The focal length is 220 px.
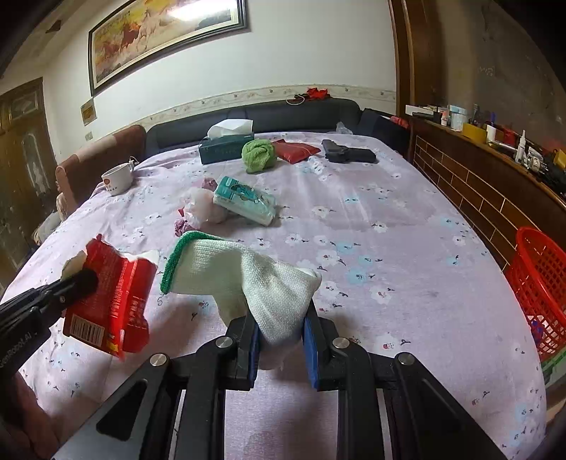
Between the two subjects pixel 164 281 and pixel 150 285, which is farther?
pixel 150 285

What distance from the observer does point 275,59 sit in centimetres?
124.4

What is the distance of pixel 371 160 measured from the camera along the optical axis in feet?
1.412

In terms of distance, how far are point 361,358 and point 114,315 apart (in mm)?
154

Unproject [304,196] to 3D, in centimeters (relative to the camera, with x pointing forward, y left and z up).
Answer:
(32.1, -3.8, 7.2)

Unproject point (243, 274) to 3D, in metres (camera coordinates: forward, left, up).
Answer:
(0.103, 0.017, -0.014)

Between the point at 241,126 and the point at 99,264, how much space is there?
487 mm

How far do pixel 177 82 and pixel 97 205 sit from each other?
170.1 cm

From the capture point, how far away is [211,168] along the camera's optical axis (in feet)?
1.570

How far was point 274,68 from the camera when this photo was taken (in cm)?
129.8

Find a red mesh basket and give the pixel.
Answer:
(541,286)

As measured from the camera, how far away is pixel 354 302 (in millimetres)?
170

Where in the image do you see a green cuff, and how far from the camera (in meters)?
(171,263), 0.092 meters

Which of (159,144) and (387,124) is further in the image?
(159,144)

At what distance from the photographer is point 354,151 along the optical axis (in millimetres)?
441

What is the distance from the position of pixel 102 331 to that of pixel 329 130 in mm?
1562

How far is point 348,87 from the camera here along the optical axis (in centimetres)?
131.7

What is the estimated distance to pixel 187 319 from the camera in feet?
0.552

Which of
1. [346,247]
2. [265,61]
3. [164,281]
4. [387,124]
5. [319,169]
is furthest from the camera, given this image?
[265,61]
